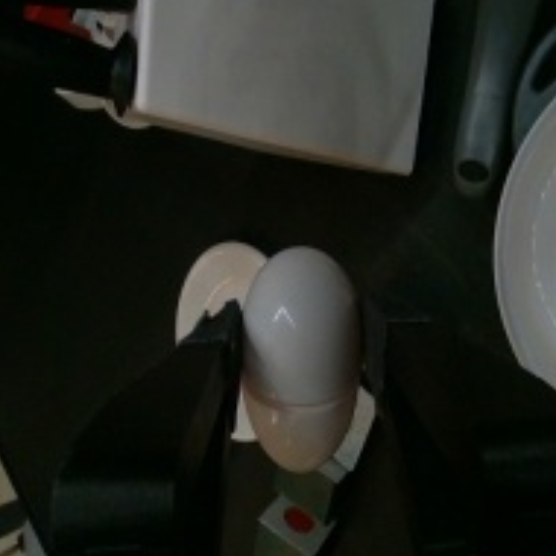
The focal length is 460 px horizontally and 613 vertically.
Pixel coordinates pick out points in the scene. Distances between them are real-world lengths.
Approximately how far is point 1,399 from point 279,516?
40.8 centimetres

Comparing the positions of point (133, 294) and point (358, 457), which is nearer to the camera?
point (358, 457)

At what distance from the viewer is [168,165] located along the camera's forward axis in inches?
14.91

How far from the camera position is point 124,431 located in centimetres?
8.1

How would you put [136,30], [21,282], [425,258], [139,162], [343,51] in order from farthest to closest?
[21,282] > [139,162] > [425,258] > [343,51] > [136,30]

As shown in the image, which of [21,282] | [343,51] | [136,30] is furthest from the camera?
[21,282]

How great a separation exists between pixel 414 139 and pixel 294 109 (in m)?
0.076

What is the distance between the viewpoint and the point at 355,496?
0.294 meters

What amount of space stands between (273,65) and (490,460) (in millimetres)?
155

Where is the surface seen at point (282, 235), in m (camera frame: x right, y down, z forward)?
(0.003, -0.022, 0.319)

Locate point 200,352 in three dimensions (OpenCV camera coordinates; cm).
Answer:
(-1.8, 1.3, 10.8)

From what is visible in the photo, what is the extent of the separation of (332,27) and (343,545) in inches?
9.24

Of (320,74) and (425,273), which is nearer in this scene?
(320,74)

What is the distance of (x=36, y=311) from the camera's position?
1.599ft

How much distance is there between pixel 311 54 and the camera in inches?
8.00

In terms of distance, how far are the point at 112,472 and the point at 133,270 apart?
0.346m

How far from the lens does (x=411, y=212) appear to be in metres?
0.272

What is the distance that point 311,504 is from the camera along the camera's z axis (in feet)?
0.909

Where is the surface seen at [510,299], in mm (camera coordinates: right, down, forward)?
(106, 7, 208)

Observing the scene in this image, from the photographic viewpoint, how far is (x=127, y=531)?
7.1 cm

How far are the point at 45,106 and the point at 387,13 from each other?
1.289ft

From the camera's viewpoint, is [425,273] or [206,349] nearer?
[206,349]

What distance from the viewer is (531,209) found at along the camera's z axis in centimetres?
20.6
